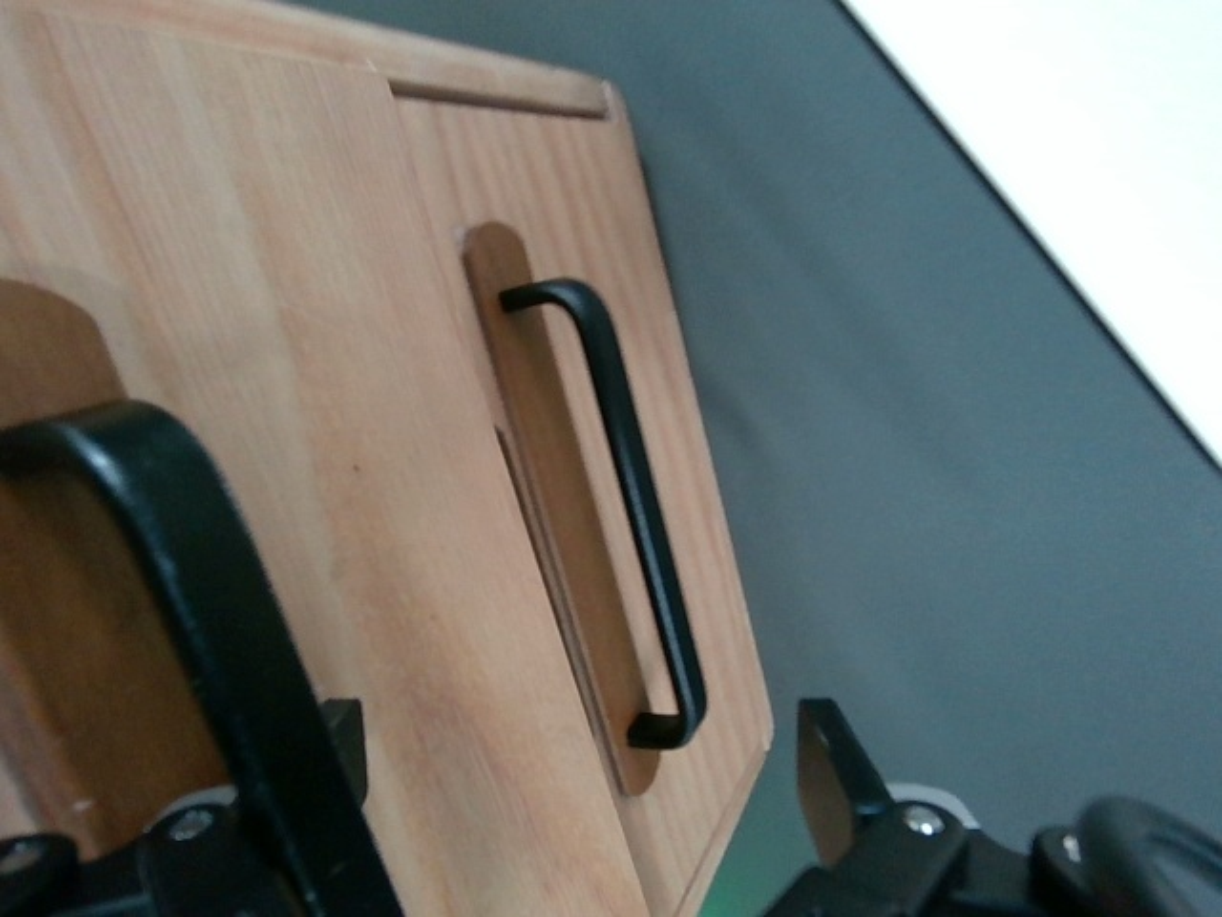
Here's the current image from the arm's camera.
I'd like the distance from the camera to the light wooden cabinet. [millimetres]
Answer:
169 mm.
